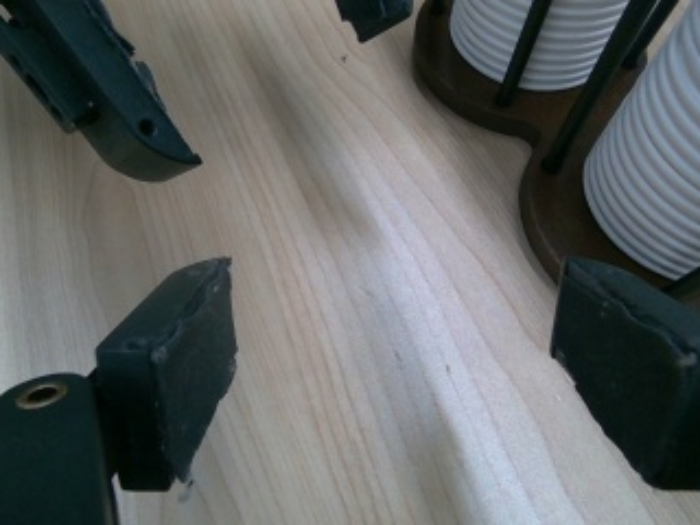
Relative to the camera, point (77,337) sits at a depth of 169 mm.
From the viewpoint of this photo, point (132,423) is 68 mm away.
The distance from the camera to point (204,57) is 234 mm.
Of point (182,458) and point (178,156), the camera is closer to point (182,458).
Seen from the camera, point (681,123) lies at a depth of 130 mm.
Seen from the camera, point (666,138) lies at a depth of 136 mm.
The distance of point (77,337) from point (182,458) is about 119 mm.
